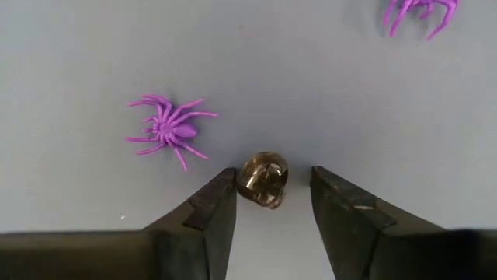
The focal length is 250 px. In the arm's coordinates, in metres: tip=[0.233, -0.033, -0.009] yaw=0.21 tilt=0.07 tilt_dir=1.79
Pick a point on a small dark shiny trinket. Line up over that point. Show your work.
Small dark shiny trinket: pixel (262, 176)
Spot straight below the gripper: (271, 183)
Gap right in the picture ~ -0.005 m
Gap up in the picture ~ 0.007 m
Picture right, in the arm's axes = (cos(yaw), sin(yaw)) = (cos(0.21), sin(0.21)) = (0.978, 0.208)
Picture up, in the arm's axes = (-sin(yaw), cos(yaw)) = (-0.208, 0.978)
Move = gap right * picture right + gap up * picture up = -0.005 * (0.978, 0.208) + 0.007 * (-0.208, 0.978) = (-0.006, 0.006) m
Goal = tip + move = (0.233, -0.033) + (-0.006, 0.006) = (0.227, -0.027) m
Distance to move = sqrt((-0.006)**2 + 0.006**2) = 0.008 m
Already lined up (within 0.02 m)? 0.008 < 0.02, so yes
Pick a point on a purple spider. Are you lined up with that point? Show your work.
Purple spider: pixel (169, 131)
Spot straight below the gripper: (271, 183)
Gap right in the picture ~ -0.040 m
Gap up in the picture ~ 0.024 m
Picture right, in the arm's axes = (cos(yaw), sin(yaw)) = (cos(0.21), sin(0.21)) = (0.978, 0.208)
Picture up, in the arm's axes = (-sin(yaw), cos(yaw)) = (-0.208, 0.978)
Move = gap right * picture right + gap up * picture up = -0.040 * (0.978, 0.208) + 0.024 * (-0.208, 0.978) = (-0.044, 0.015) m
Goal = tip + move = (0.233, -0.033) + (-0.044, 0.015) = (0.189, -0.018) m
Distance to move = sqrt((-0.044)**2 + 0.015**2) = 0.046 m
Lined up (within 0.02 m)? 0.046 >= 0.02, so no
